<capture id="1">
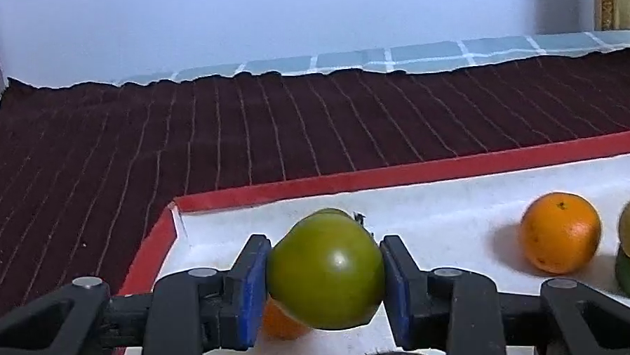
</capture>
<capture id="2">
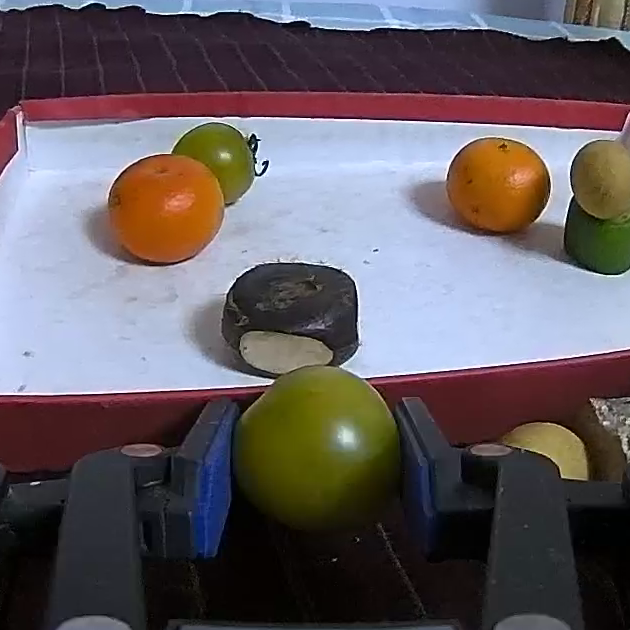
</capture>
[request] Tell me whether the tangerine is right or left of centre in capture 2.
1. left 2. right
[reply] 1
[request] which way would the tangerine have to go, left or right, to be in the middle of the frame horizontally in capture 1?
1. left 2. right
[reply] 1
